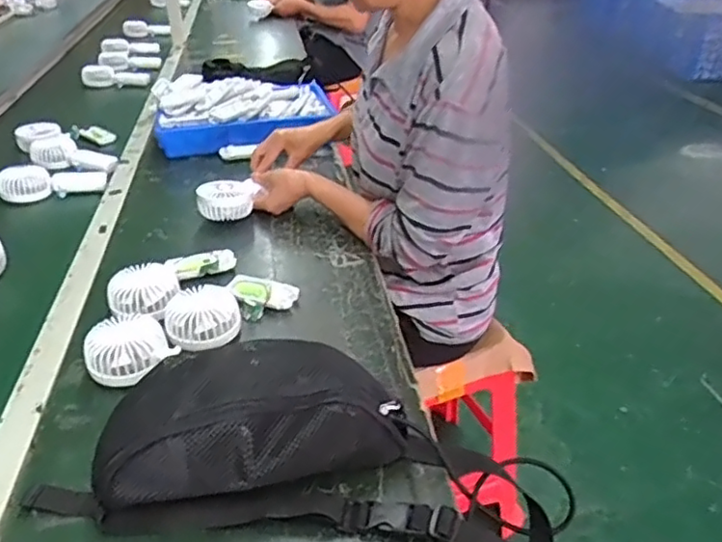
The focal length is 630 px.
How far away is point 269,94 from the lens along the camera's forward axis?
4.173 ft

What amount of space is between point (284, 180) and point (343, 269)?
208 millimetres

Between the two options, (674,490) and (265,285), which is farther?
(674,490)

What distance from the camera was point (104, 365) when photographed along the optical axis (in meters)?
0.659

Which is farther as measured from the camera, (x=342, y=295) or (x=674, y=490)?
(x=674, y=490)

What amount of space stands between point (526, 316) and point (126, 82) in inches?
54.70

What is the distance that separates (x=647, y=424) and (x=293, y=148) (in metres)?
1.090

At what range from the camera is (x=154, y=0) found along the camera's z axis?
8.390 ft

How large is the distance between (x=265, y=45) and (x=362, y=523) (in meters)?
2.176

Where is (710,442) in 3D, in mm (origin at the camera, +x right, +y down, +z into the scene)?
(809, 396, 1482)

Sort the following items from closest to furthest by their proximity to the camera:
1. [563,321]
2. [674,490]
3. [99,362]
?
[99,362]
[674,490]
[563,321]

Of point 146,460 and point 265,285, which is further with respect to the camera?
point 265,285

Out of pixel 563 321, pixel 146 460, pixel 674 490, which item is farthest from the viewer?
pixel 563 321

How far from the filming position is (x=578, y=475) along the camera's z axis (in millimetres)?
1419

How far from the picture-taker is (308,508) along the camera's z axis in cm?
53.2

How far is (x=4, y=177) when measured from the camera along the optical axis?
3.516 feet

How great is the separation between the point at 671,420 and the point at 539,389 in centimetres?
32.6

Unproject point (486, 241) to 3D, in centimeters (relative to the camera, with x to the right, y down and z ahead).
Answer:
(19.2, -4.5, 97.3)

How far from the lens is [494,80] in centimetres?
81.9

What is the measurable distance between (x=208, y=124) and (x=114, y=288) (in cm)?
53.8

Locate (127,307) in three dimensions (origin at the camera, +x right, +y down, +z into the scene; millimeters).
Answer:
(-284, 44, 753)

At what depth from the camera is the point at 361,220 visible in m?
0.915

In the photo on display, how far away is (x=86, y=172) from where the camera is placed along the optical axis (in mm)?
1154
